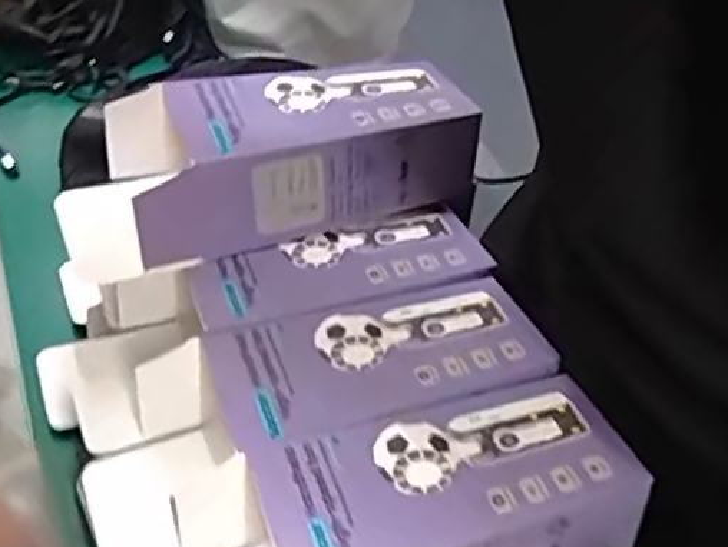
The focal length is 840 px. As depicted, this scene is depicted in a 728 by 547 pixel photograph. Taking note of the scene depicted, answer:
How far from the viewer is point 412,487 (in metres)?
0.432

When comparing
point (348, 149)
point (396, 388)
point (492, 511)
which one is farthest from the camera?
point (348, 149)

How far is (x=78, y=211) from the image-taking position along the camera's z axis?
52.0 centimetres

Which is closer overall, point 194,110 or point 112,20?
point 194,110

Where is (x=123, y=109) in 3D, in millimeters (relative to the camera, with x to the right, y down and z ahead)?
(-151, -103, 519)

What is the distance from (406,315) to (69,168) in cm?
34.3

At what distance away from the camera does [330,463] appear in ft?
1.426

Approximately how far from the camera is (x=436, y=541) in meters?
0.415

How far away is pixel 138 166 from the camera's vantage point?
53.9 centimetres

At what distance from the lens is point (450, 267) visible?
0.541m

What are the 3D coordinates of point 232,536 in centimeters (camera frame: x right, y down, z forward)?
(-7.1, 14.2, 46.0)

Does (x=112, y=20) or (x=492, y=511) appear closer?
(x=492, y=511)

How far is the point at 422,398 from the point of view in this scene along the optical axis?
468mm

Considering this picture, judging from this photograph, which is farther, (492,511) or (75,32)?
(75,32)

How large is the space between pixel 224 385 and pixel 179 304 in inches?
4.25

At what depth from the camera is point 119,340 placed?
534 millimetres

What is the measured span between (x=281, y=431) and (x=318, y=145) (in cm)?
17.5

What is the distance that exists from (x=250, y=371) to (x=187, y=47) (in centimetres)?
52.7

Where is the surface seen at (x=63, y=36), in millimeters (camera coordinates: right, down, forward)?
(-303, -239, 824)

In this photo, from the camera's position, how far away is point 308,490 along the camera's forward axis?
1.392 ft

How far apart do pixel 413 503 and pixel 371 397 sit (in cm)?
6.3

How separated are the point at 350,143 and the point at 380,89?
0.193ft

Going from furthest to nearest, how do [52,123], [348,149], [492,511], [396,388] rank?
[52,123]
[348,149]
[396,388]
[492,511]
